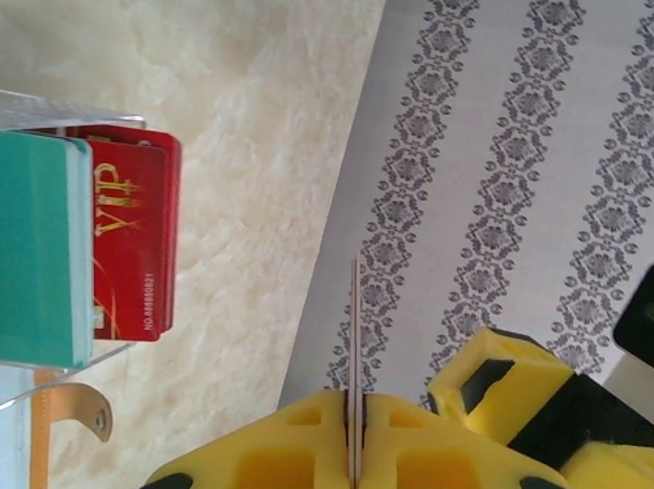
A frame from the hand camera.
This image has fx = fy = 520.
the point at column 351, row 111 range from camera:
24.9 in.
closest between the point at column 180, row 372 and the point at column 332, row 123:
The point at column 180, row 372.
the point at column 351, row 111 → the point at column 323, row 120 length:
3.7 in.
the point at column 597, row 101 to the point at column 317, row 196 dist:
14.7 in.
